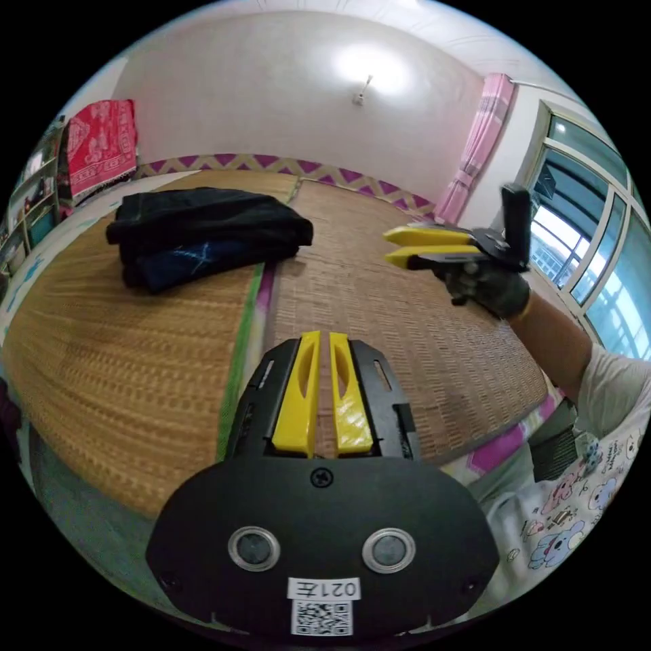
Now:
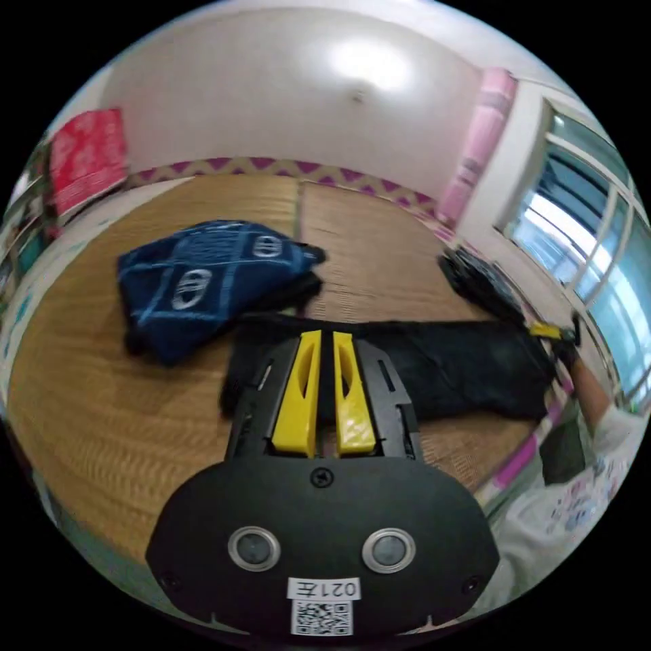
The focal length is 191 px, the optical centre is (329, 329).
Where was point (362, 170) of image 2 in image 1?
[361, 171]
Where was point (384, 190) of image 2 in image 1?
[382, 191]
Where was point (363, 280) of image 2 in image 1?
[337, 252]
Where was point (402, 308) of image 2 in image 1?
[371, 276]
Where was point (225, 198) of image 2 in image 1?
[227, 188]
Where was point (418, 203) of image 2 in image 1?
[416, 206]
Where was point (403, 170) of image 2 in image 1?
[402, 173]
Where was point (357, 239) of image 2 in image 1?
[342, 224]
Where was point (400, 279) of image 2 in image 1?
[376, 256]
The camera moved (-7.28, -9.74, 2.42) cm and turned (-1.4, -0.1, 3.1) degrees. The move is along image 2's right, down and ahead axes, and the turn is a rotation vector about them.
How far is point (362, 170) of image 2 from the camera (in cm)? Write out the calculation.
Match in image 1: (361, 171)
Lens distortion: too large to triangulate
Depth ~ 139.9 cm
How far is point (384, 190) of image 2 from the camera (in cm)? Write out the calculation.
Match in image 1: (382, 191)
Lens distortion: too large to triangulate
Depth ~ 155.1 cm
